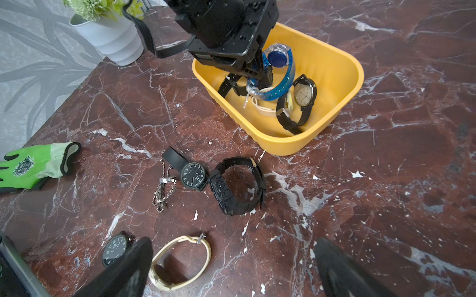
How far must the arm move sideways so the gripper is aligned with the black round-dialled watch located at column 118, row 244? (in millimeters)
168 millimeters to the left
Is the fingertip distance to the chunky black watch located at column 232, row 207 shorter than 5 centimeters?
No
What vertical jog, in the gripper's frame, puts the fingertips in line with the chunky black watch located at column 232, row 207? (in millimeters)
57 millimeters down
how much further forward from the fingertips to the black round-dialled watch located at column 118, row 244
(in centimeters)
9.7 centimeters
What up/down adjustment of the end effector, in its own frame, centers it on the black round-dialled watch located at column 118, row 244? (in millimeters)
137 millimeters down
